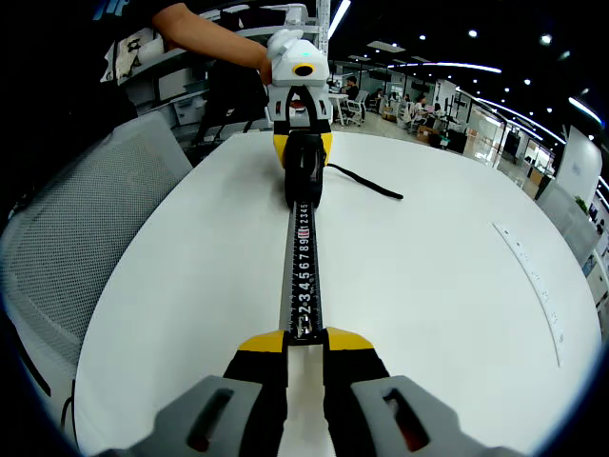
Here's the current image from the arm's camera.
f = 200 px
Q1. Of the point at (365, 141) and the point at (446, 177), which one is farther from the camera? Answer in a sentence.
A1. The farther one is the point at (365, 141).

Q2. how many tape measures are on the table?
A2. There is one tape measure.

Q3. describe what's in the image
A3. A gripper with yellow-tipped fingers holds the end of a black tape measure pulled out over a white table, while a second gripper held by a person holds its body, with an office in the background.

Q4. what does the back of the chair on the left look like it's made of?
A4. Grey mesh fabric

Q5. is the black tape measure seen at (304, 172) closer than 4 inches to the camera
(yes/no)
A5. no

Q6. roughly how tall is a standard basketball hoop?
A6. About 3.05 m (10 ft)

